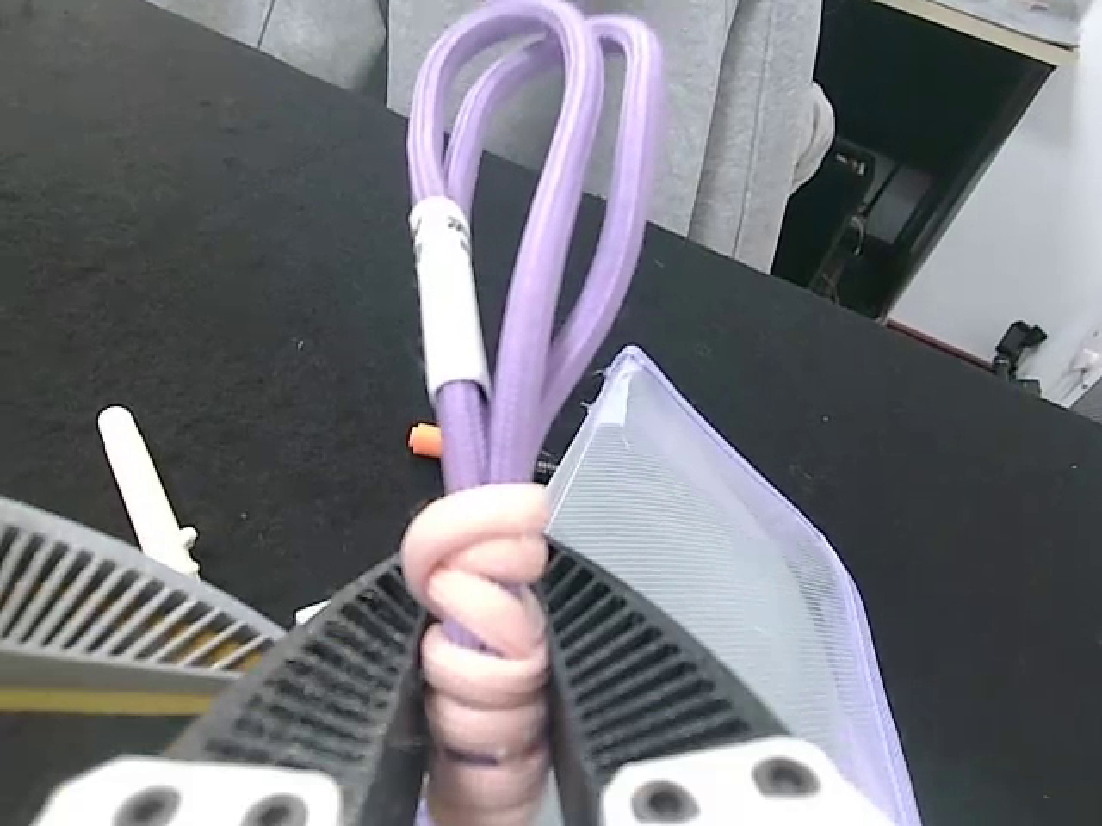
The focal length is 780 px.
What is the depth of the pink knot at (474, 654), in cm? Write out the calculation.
Actual span ≈ 1.6 cm
Edges: (423, 655), (547, 654)
Apparent span = √((547 − 423)² + (655 − 654)²) = 124 px
Distance from the camera = focal length × actual span ÷ apparent span = 780 × 1.6 ÷ 124 = 10.1 cm
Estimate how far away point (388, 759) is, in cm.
8.8
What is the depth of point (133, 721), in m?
0.217
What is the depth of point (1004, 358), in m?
1.548
